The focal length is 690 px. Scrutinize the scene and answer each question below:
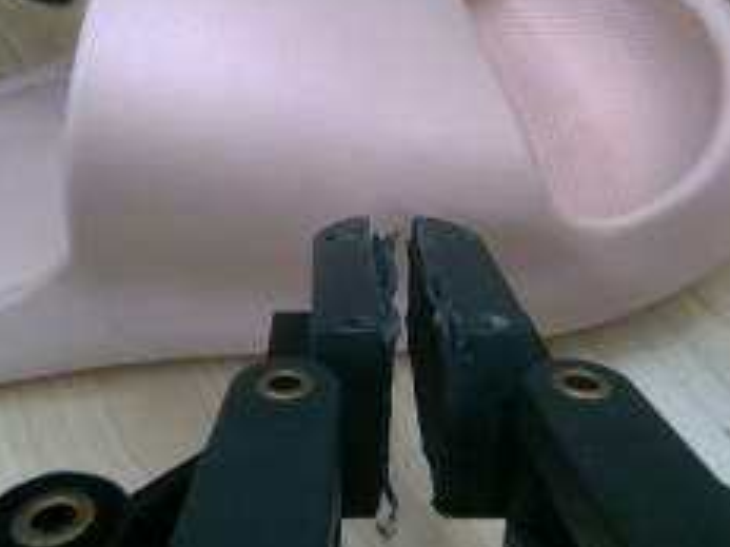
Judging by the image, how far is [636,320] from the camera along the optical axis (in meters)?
0.153

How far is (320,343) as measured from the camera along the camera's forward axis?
0.077 m

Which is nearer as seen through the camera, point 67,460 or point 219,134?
point 219,134

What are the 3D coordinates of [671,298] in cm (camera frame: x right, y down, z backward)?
(6.7, 0.5, -15.4)

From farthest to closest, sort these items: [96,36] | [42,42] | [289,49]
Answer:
[42,42]
[289,49]
[96,36]

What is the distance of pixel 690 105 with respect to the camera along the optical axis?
13.6cm

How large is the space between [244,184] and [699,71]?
0.299 feet

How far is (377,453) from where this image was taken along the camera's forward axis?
7.9 centimetres

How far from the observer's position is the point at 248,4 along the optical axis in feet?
0.421

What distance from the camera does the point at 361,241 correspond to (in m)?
0.097

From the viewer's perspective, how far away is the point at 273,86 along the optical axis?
12.6cm

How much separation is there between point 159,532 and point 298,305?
7.9 centimetres

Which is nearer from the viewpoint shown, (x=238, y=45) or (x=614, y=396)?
(x=614, y=396)

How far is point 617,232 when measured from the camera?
121 millimetres

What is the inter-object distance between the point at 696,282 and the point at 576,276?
0.042 meters

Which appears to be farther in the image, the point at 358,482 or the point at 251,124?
the point at 251,124

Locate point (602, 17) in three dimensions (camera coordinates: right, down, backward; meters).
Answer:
(0.054, -0.059, -0.157)

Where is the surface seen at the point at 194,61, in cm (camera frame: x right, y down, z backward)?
(-2.9, -3.6, -11.2)

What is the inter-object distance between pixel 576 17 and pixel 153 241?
0.110 meters

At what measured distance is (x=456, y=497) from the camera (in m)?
0.083

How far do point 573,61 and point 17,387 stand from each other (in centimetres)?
16.4

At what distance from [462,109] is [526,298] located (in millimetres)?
40

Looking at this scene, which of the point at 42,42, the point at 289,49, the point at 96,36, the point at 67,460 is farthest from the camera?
the point at 42,42
